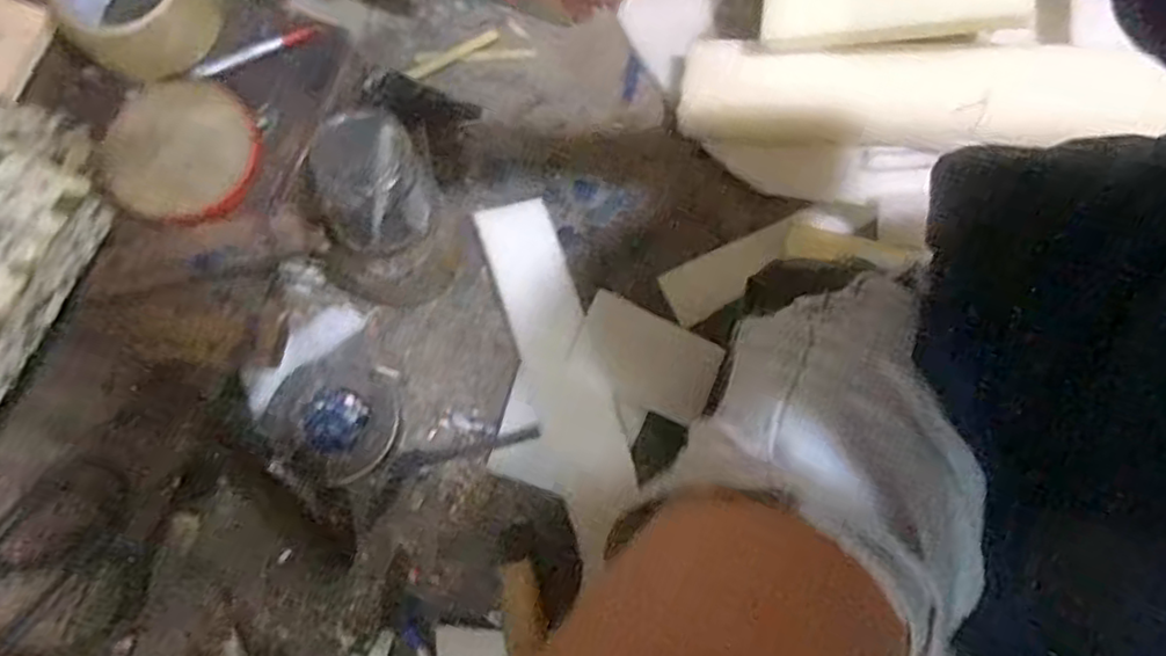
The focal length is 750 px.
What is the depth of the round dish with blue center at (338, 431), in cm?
66.0
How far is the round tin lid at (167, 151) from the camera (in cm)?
52.0
